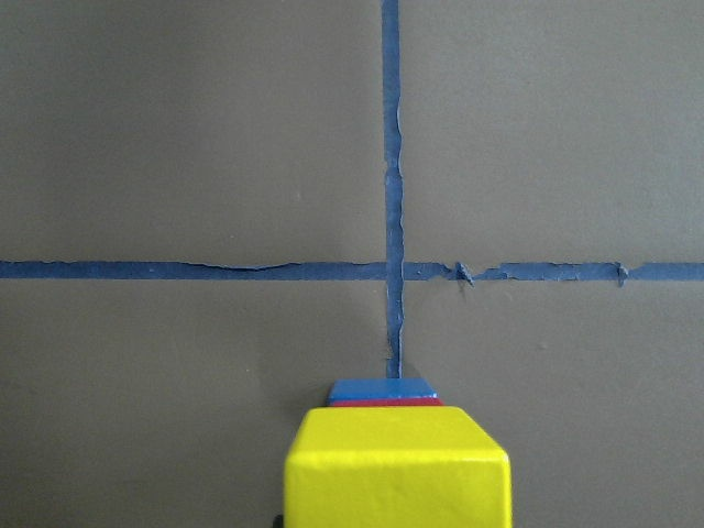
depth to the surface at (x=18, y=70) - 29.2 cm
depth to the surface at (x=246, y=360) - 27.9 cm
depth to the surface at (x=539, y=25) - 29.3 cm
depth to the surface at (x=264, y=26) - 29.3 cm
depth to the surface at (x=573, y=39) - 29.2 cm
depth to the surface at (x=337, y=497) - 12.5 cm
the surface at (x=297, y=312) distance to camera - 28.1 cm
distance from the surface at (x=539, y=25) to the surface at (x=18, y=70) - 30.0 cm
